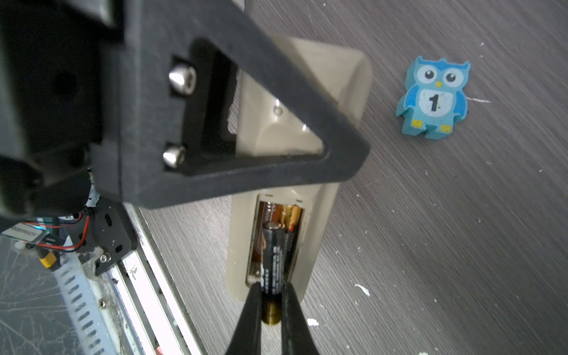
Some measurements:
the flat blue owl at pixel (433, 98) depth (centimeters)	19.1
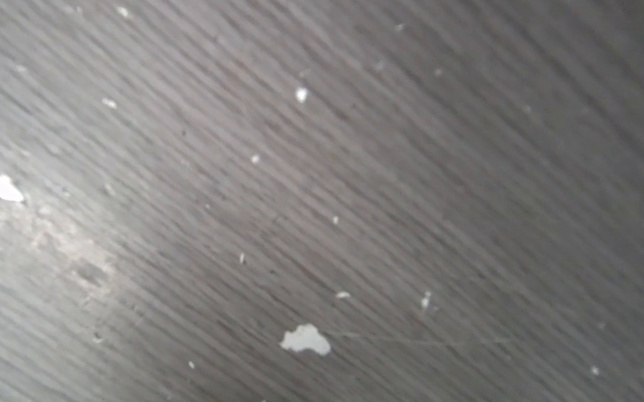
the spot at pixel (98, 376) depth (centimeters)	7.8
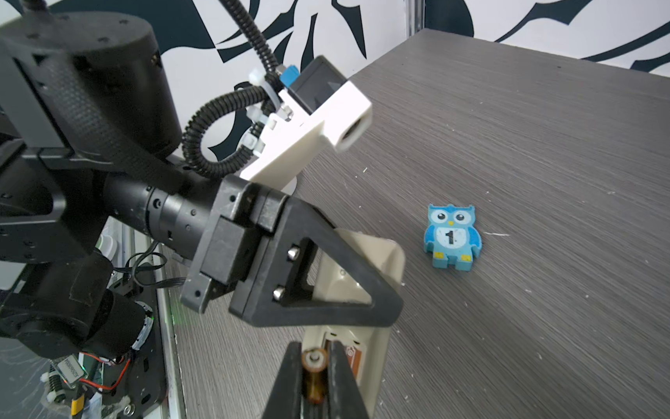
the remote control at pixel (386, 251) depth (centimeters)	15.3
